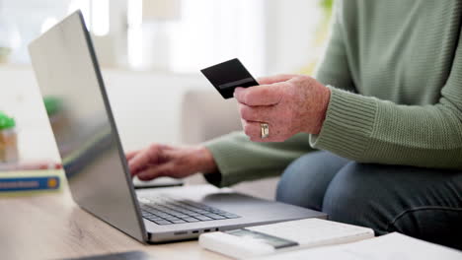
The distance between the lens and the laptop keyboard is 103.4cm.
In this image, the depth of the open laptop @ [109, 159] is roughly 92.3cm.
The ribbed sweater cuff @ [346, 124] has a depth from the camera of 105.1cm.
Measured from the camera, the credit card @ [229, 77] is 97.1cm away.
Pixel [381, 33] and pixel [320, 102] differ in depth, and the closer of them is pixel [320, 102].
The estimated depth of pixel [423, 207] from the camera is 104.9cm.
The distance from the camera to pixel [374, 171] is 110.3cm.
